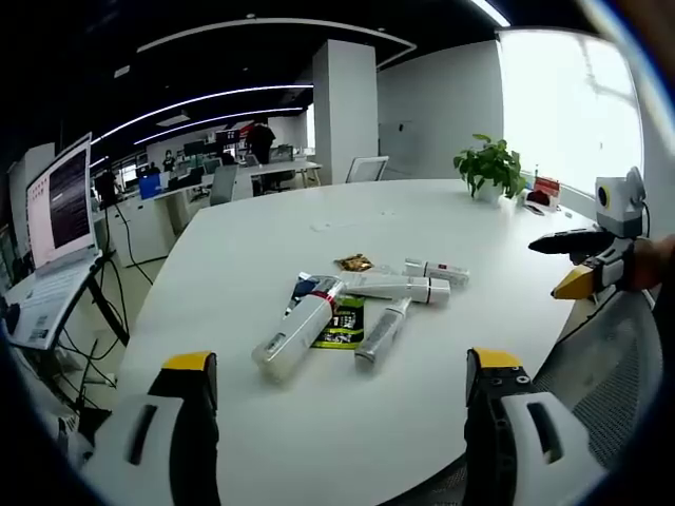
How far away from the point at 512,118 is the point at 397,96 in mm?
2064

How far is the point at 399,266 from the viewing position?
0.440 m

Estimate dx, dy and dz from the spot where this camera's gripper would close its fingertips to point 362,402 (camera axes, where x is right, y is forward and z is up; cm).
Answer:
(2.3, 7.4, -10.9)

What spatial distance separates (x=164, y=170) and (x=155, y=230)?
3.432 metres

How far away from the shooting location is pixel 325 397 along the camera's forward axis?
20.4 centimetres

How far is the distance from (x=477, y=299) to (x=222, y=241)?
0.642 meters

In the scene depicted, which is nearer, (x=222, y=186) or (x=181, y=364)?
(x=181, y=364)

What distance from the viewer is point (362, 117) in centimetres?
270.5

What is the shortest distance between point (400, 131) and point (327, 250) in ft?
11.555

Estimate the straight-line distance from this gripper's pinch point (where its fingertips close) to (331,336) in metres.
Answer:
0.171

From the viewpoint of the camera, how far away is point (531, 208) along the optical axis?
0.891 m

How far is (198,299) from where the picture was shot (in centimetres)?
34.8

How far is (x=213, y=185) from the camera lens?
1.884 metres

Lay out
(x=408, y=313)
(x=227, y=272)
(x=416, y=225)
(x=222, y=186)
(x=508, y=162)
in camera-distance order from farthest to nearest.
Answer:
1. (x=222, y=186)
2. (x=508, y=162)
3. (x=416, y=225)
4. (x=227, y=272)
5. (x=408, y=313)

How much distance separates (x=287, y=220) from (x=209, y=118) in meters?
6.215

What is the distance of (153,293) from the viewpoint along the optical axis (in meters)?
0.353

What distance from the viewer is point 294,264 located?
18.08 inches

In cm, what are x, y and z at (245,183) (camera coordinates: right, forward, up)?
(-103.8, 213.5, 72.7)

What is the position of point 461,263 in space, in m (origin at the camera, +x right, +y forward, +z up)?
(0.259, 0.438, -0.023)

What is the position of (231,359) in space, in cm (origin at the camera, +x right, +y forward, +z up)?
(-14.7, 24.2, -14.2)

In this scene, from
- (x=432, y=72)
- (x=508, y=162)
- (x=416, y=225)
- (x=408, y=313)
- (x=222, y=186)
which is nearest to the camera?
(x=408, y=313)

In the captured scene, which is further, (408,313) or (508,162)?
(508,162)

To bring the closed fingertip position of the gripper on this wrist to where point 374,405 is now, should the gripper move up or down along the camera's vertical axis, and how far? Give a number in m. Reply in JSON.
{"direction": "down", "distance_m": 0.111}

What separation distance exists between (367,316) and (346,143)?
294.1 cm

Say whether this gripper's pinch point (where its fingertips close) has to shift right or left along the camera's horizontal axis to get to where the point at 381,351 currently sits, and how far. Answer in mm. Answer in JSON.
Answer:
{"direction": "right", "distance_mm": 47}

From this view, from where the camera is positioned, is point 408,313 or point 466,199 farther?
point 466,199

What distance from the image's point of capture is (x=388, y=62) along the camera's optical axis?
112.43 inches
